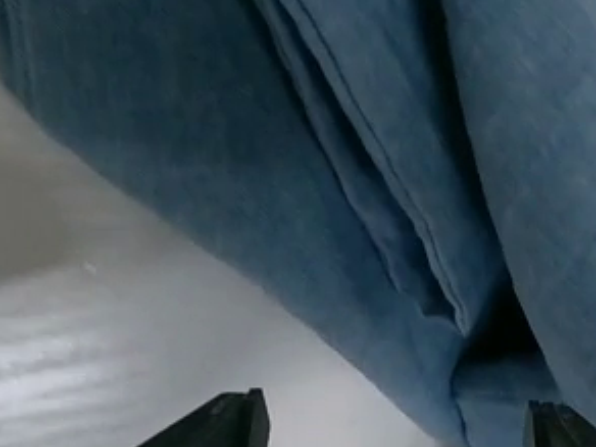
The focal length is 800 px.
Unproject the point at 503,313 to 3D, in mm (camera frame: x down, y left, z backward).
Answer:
(25, -57, -216)

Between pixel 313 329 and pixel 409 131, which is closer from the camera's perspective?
pixel 409 131

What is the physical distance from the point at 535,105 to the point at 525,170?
0.012m

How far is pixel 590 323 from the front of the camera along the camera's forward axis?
151 millimetres

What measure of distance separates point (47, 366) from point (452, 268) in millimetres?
89

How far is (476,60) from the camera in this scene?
0.153 meters

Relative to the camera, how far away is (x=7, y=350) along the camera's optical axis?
0.506 feet

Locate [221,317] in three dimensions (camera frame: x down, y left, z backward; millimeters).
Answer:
(21, 17, -184)

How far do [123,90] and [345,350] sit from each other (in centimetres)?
8.6

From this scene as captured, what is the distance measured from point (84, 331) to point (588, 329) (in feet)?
0.325

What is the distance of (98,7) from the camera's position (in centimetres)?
14.1

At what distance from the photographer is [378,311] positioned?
20.3 cm

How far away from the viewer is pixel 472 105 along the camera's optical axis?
15.6cm

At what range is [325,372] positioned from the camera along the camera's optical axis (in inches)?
8.50

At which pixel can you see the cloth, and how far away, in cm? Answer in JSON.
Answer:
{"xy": [586, 135], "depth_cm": 14.8}

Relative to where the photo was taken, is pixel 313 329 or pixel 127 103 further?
pixel 313 329

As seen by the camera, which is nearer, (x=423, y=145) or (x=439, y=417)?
(x=423, y=145)

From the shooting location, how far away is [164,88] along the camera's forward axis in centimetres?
15.3
